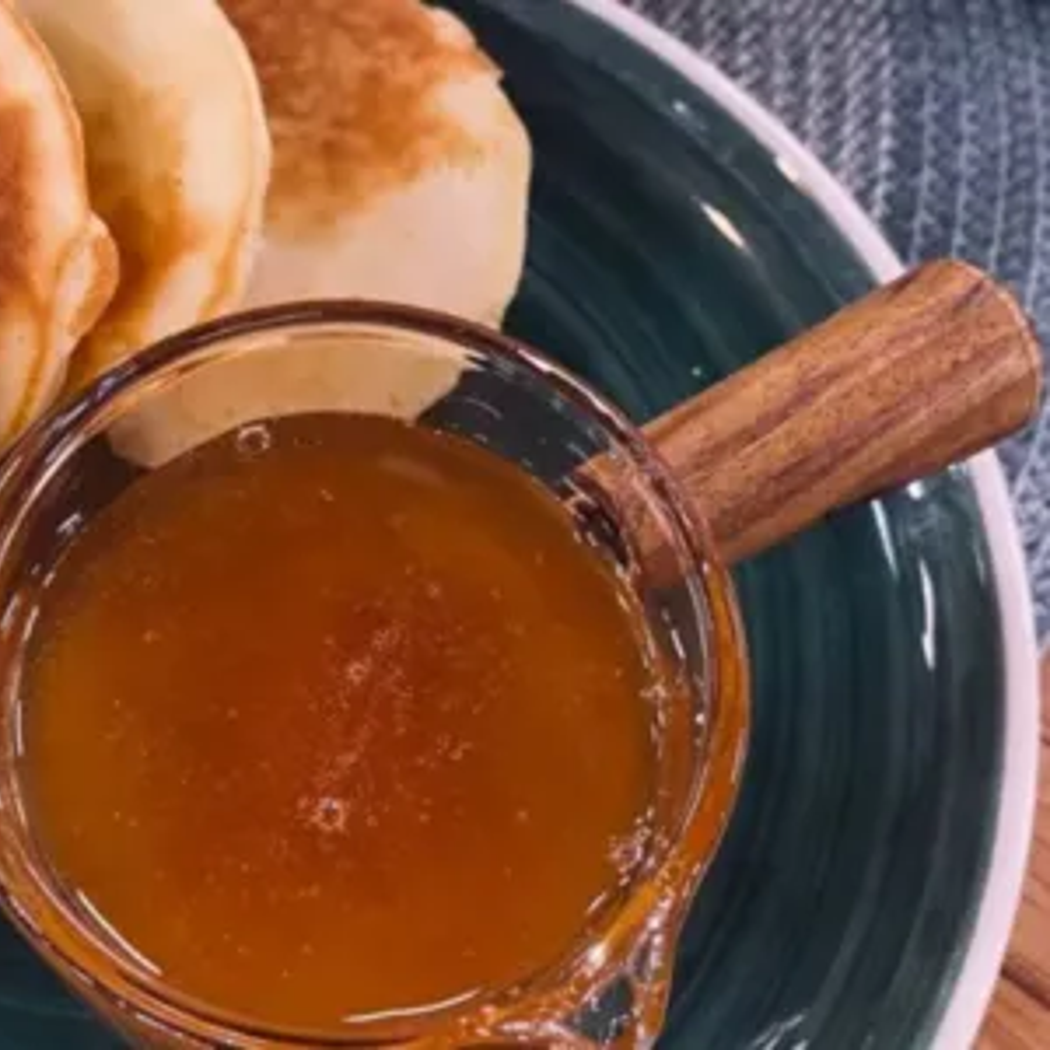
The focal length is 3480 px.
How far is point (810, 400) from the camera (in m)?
0.398
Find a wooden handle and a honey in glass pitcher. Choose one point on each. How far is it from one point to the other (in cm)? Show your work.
Wooden handle: pixel (855, 407), depth ≈ 39.7 cm
Honey in glass pitcher: pixel (337, 722), depth ≈ 37.2 cm
Difference across the image ≈ 6.9 cm
Depth difference = 39.7 - 37.2 = 2.5 cm
Straight-line distance = sqrt(difference across the image^2 + depth difference^2) = sqrt(6.9^2 + 2.5^2) = 7.3 cm
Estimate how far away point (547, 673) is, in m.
0.376
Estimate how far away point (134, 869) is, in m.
0.370
